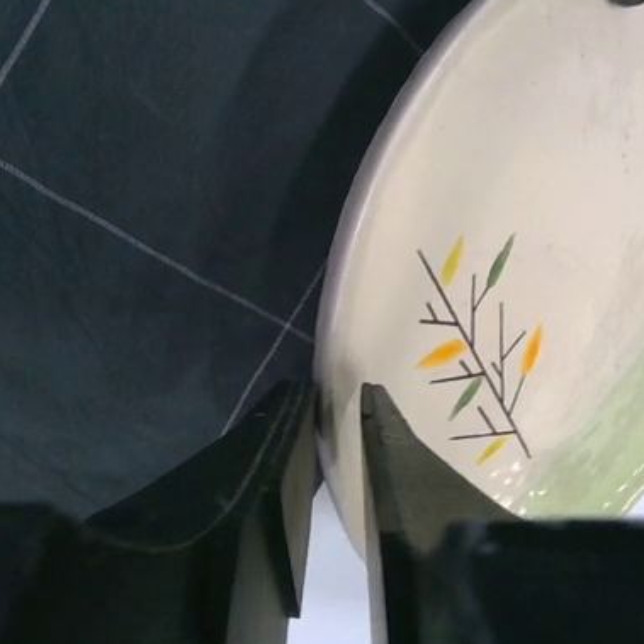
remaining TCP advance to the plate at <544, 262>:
56 millimeters
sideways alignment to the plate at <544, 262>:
Right 59 millimeters
